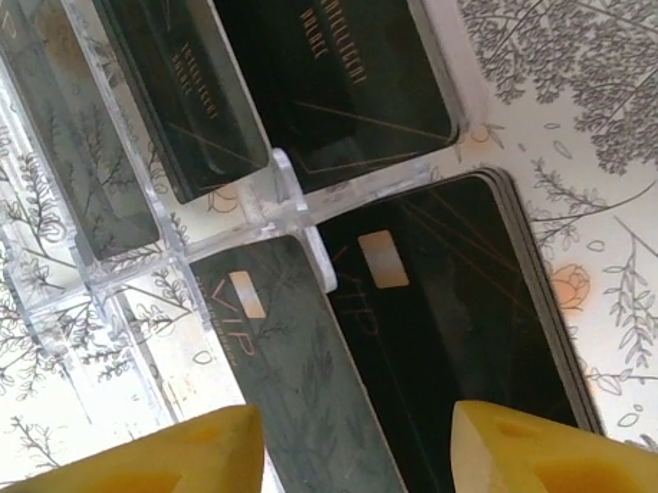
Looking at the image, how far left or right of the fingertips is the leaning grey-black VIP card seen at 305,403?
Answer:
left by 11 mm
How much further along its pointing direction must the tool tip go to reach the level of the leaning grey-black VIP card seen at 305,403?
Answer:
21 mm
